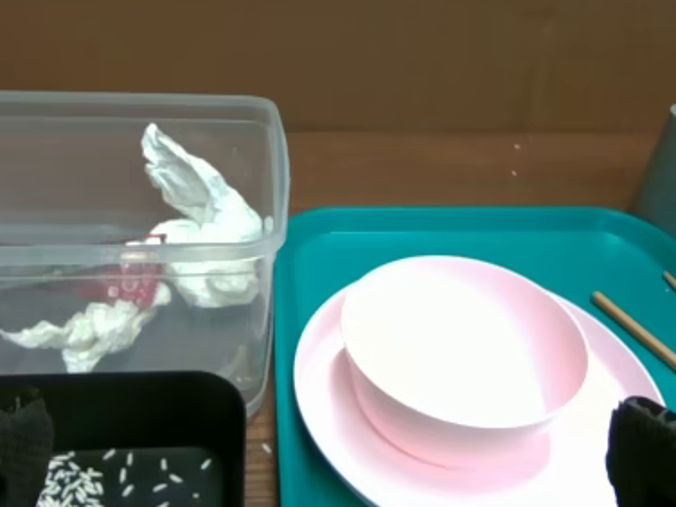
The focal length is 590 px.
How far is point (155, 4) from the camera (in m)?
0.55
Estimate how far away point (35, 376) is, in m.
0.26
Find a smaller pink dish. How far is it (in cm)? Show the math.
Pixel: (468, 358)
Endpoints: (370, 271), (535, 432)
Apparent span = sqrt((535 - 370)^2 + (432 - 271)^2) = 231 px
True span ≈ 11.5 cm
Depth = focal length * true span / apparent span = 590 * 11.5 / 231 = 29.4 cm
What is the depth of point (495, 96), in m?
0.63
